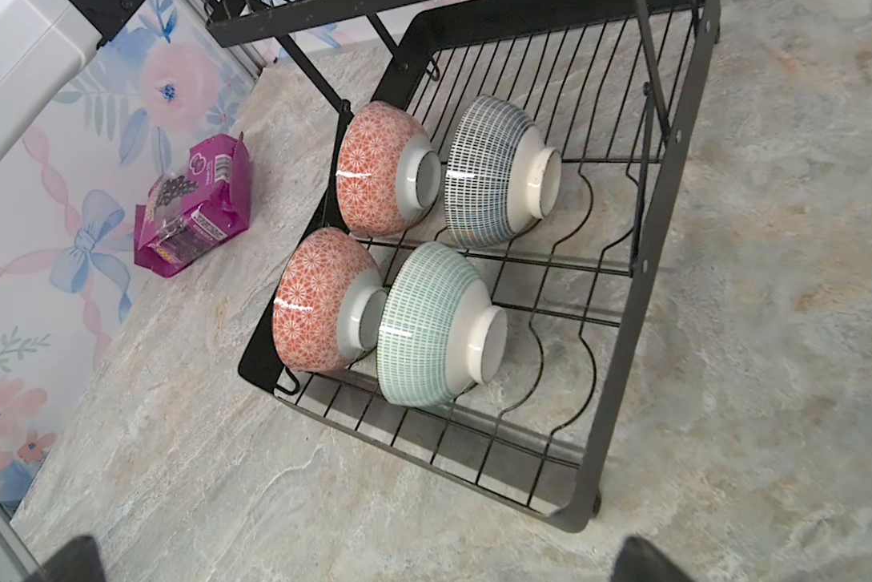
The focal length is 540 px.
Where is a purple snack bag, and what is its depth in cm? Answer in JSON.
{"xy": [197, 208], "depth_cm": 66.0}
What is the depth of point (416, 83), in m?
0.602
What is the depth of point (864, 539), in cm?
26.8
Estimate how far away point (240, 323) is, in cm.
61.2
